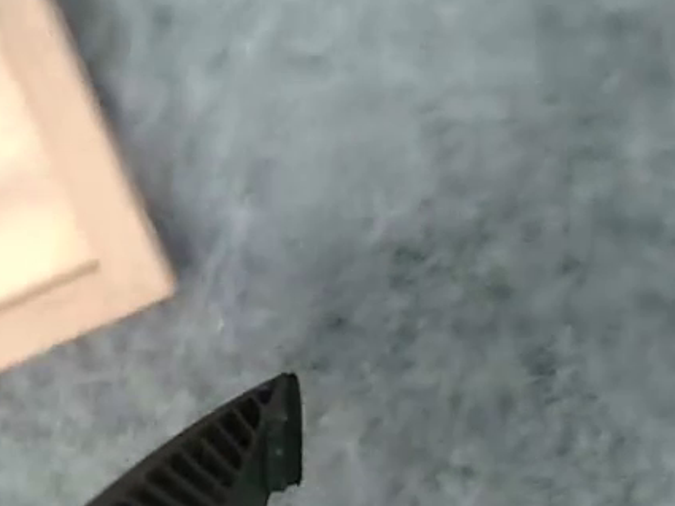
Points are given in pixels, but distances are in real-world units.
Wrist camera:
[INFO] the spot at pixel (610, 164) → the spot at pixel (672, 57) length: 2.5 centimetres.
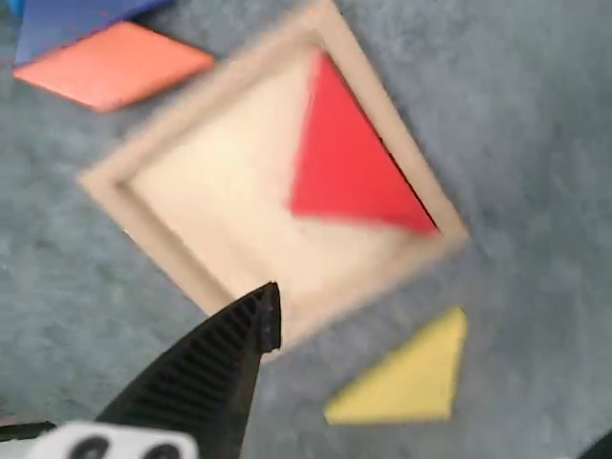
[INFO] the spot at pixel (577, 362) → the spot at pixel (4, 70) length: 31.2 centimetres.
